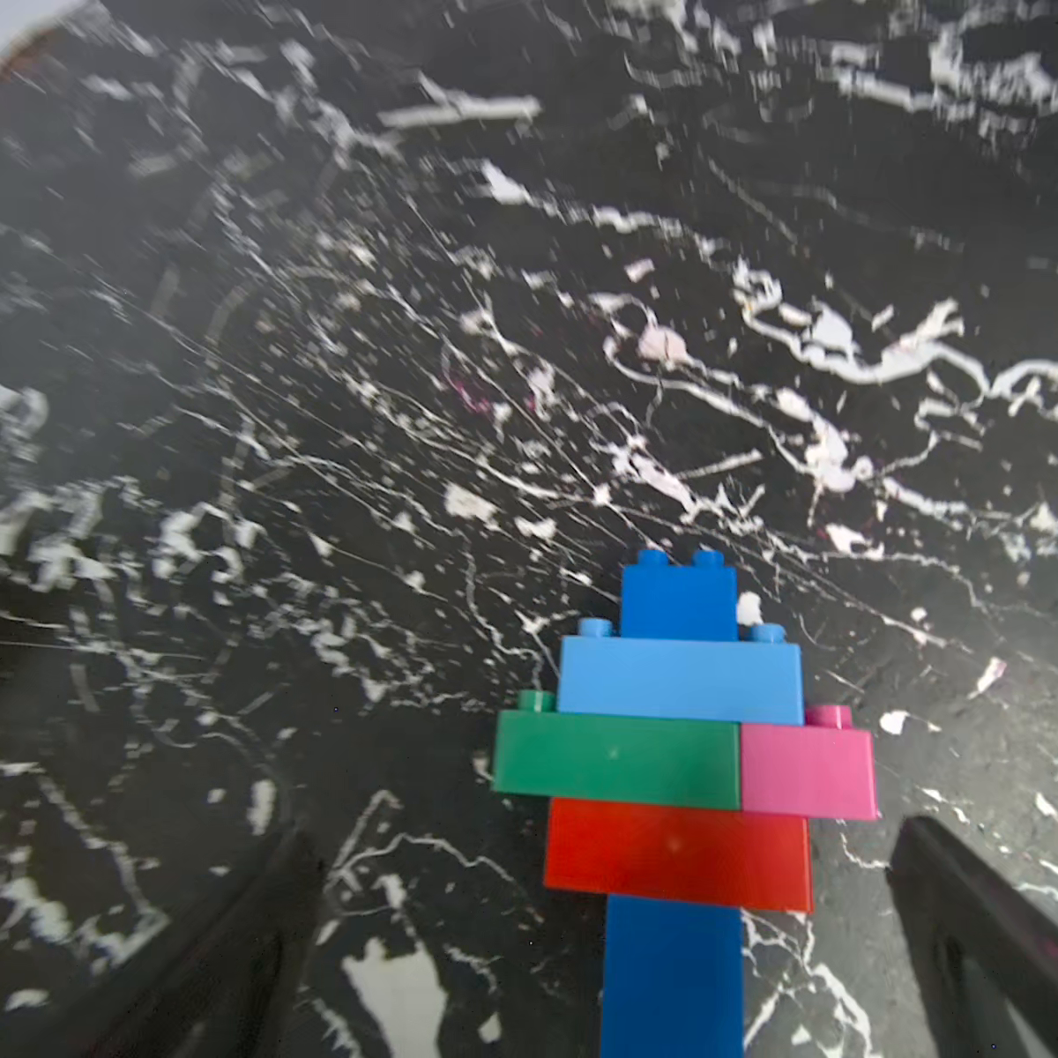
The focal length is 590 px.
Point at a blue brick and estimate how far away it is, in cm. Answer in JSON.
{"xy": [674, 945], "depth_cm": 13.7}
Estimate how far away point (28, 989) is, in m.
0.182
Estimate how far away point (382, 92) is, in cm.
30.1
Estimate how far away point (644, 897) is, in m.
0.140
